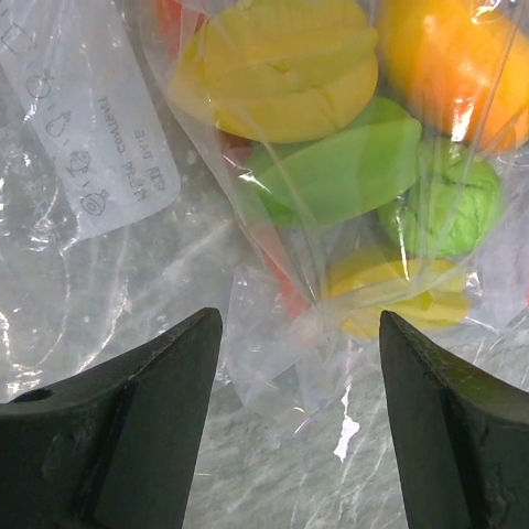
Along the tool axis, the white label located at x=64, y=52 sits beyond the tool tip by 102 mm.
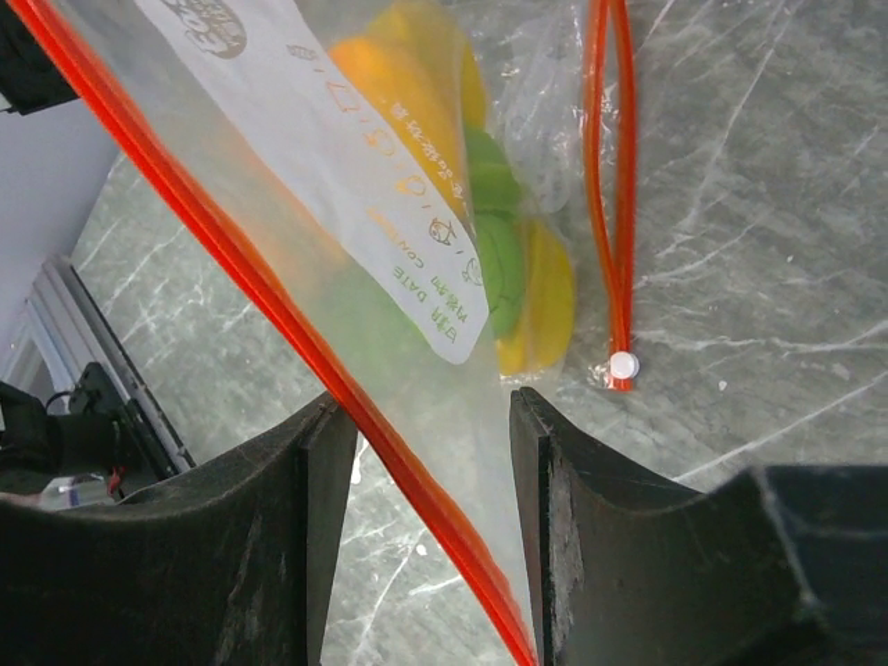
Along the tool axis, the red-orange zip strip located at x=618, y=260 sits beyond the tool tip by 161 mm.
